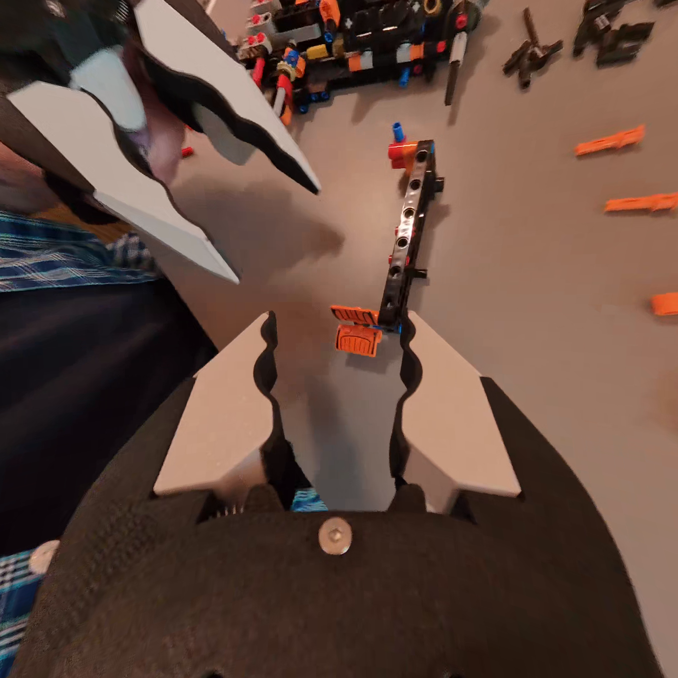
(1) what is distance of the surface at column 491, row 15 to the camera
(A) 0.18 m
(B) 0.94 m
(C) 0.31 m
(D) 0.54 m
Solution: (A)
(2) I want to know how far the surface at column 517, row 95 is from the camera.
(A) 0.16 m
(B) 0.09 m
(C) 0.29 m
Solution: (A)
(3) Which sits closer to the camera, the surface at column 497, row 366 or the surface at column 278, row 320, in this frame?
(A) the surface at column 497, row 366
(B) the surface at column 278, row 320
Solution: (A)
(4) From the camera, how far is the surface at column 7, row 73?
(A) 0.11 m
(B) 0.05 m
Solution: (A)
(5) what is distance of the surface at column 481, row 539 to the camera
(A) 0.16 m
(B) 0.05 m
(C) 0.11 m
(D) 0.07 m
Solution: (B)
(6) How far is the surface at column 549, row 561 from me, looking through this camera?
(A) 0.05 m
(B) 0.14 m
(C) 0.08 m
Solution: (A)
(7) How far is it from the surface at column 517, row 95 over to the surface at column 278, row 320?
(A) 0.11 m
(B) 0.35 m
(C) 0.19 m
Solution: (C)
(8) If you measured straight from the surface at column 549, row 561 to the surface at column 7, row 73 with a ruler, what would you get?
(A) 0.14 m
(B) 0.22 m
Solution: (B)
